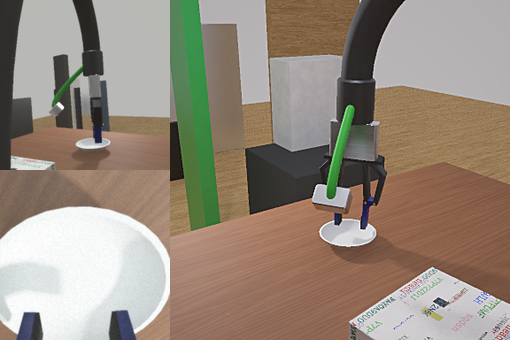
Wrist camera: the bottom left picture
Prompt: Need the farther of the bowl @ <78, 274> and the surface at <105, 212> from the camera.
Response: The bowl @ <78, 274> sits farther back.

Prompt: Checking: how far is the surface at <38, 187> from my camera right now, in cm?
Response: The camera is 11.0 cm from the surface at <38, 187>.

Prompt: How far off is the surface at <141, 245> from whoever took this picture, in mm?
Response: Maybe 115 mm.

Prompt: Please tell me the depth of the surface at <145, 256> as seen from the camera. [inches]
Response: The depth is 4.7 in.

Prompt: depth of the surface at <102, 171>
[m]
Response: About 0.108 m.

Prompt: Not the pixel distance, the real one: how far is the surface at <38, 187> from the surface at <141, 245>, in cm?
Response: That's roughly 5.5 cm.

